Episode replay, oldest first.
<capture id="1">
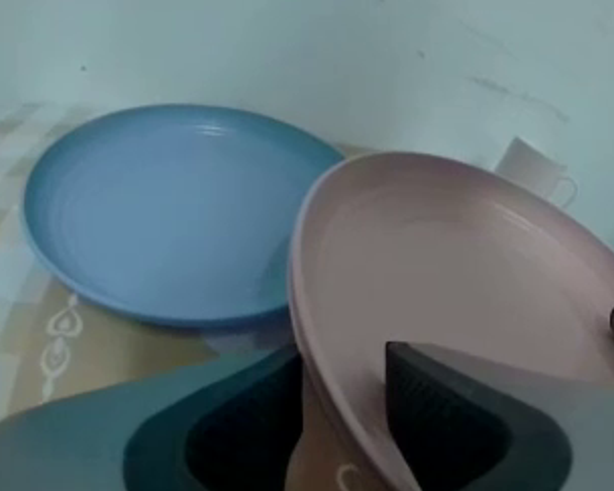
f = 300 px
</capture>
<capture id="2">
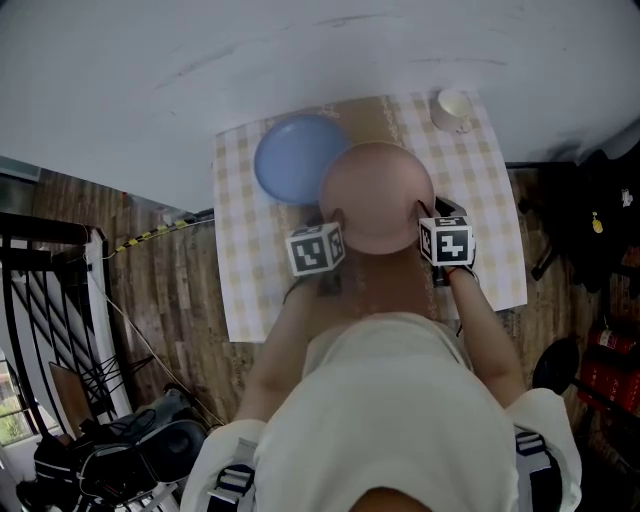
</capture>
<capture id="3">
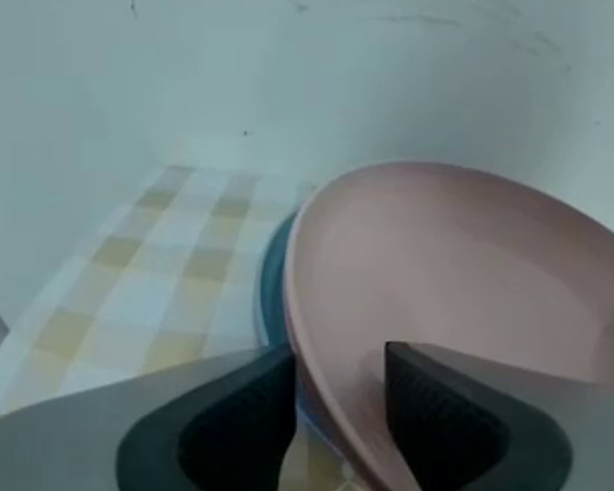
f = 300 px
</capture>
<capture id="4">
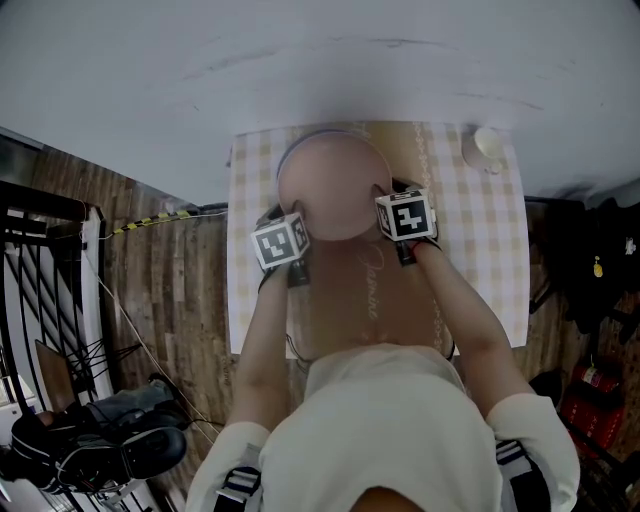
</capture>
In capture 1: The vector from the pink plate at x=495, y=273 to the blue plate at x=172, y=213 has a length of 22 centimeters.
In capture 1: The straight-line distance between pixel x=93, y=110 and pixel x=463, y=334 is 40 centimeters.
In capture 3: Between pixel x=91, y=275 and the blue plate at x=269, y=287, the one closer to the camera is the blue plate at x=269, y=287.
